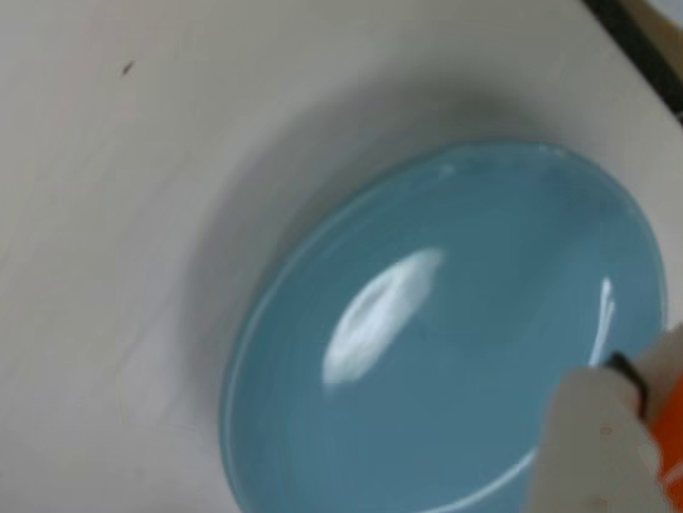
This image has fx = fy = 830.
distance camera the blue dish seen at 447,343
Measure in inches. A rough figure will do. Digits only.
10
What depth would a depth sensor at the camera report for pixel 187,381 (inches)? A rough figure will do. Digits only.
9
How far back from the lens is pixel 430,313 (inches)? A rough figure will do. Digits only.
10
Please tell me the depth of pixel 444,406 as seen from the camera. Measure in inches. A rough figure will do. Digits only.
11
